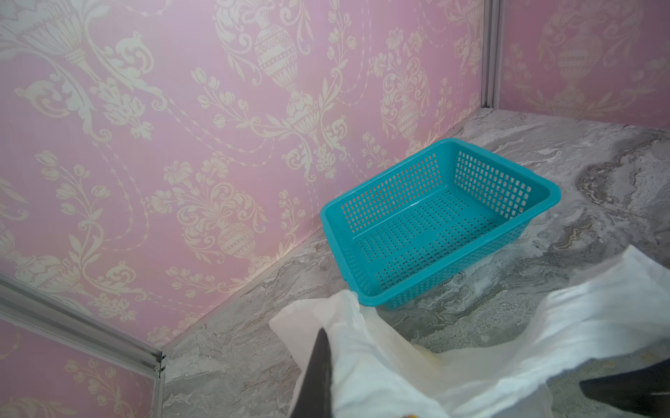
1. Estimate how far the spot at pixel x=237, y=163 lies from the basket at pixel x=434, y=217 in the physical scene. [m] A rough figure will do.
~0.46 m
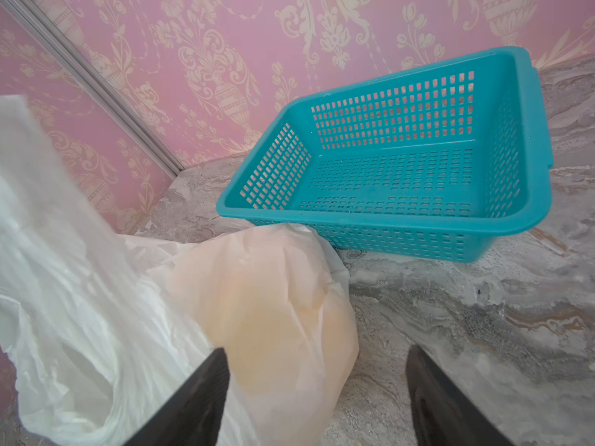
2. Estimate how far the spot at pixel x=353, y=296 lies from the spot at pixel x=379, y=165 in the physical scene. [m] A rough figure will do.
~0.23 m
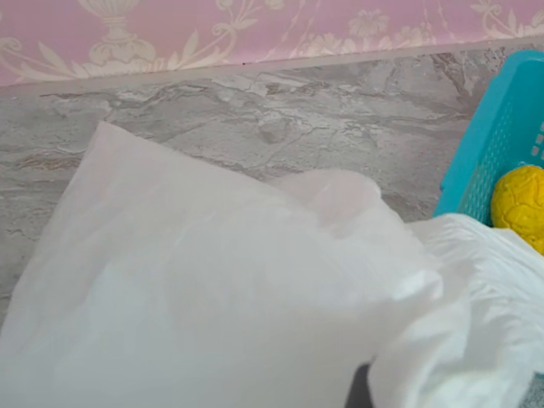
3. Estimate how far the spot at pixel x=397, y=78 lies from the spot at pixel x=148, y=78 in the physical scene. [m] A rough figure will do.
~0.28 m
